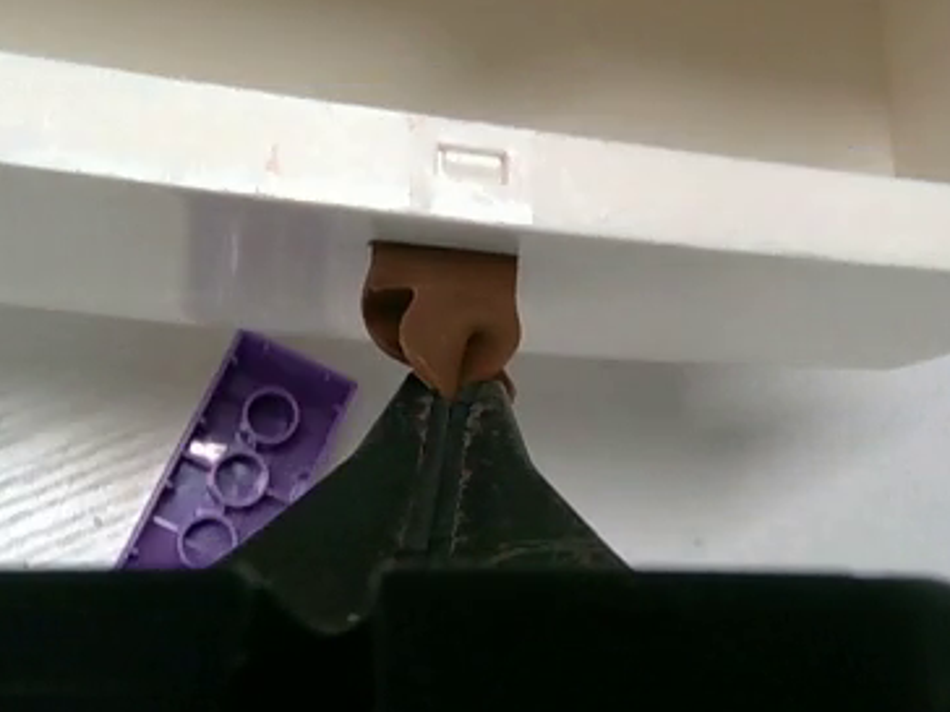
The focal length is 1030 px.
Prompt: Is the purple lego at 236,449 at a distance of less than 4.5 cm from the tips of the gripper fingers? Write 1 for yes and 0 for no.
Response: 0

